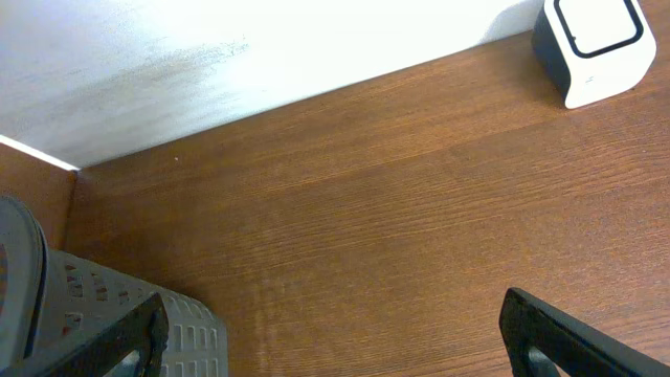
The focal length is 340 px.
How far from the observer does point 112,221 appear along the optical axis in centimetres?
55.2

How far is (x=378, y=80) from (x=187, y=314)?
1.333 feet

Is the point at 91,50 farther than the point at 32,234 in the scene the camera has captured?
Yes

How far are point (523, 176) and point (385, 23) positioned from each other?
261 millimetres

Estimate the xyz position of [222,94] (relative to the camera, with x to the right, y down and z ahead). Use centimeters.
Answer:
(-17.2, -14.4, 51.4)

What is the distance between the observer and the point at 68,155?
0.585 meters

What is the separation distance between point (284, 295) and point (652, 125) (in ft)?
1.595

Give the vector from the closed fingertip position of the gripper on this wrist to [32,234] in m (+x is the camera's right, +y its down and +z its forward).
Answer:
(-0.169, -0.009, 0.093)

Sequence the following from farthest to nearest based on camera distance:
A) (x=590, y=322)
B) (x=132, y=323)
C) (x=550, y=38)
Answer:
(x=550, y=38)
(x=590, y=322)
(x=132, y=323)

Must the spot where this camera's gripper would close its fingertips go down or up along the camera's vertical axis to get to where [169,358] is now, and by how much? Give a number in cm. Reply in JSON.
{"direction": "down", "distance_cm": 11.2}

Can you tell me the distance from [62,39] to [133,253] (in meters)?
0.301

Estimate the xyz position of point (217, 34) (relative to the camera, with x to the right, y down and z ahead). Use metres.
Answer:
(-0.148, -0.194, 0.420)

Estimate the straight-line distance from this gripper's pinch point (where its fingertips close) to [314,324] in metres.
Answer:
0.340

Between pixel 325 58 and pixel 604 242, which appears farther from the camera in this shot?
pixel 325 58

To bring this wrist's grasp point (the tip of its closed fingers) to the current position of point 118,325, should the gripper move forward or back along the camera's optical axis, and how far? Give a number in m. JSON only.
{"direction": "back", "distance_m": 0.021}

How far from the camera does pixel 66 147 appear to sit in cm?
56.5

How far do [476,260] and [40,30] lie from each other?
0.561 metres

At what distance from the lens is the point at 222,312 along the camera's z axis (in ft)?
1.460

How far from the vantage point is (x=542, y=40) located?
16.61 inches

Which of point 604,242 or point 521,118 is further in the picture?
point 521,118

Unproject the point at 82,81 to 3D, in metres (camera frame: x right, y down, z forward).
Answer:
(-0.341, -0.146, 0.451)

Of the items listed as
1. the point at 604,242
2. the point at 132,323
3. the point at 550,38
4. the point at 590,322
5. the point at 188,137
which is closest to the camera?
the point at 132,323

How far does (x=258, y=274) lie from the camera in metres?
0.452

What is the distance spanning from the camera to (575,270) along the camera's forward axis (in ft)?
1.179

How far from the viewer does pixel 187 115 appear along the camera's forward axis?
21.36 inches

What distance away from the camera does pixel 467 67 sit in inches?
19.22

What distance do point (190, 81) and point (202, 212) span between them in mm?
191
